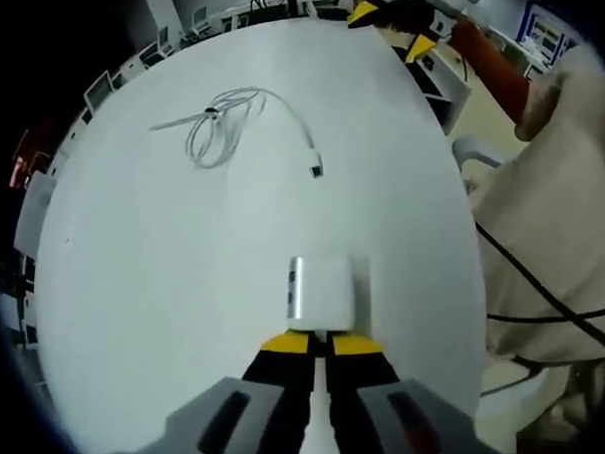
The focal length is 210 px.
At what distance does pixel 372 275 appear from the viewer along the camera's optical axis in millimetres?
134

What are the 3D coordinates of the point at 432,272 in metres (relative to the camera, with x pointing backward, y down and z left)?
(-0.127, 0.032, -0.092)

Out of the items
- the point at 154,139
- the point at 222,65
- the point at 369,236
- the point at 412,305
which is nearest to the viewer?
the point at 412,305

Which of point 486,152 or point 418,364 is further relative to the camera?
point 486,152

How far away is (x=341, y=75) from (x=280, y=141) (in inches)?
5.58

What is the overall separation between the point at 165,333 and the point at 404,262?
204 millimetres

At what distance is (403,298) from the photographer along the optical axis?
12.5cm

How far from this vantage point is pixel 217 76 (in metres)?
0.28

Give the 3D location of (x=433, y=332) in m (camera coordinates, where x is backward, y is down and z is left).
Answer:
(-0.111, 0.073, -0.089)

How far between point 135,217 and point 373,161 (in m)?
0.26

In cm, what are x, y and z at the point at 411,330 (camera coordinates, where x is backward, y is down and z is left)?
(-11.6, 7.0, -7.2)

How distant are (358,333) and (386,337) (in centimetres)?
1.9

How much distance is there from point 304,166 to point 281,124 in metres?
0.07

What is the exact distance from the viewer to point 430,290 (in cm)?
12.3

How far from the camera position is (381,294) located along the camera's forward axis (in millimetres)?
129

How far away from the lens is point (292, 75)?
0.783 feet

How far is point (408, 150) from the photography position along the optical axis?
167 mm

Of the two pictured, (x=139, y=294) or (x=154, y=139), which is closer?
(x=139, y=294)

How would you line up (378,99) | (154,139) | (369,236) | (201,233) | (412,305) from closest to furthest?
(412,305)
(369,236)
(201,233)
(378,99)
(154,139)

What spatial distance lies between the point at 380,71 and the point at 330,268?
282mm

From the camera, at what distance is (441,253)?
130 mm

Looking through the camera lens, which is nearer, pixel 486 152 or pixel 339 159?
pixel 339 159

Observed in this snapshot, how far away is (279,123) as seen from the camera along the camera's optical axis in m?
0.20
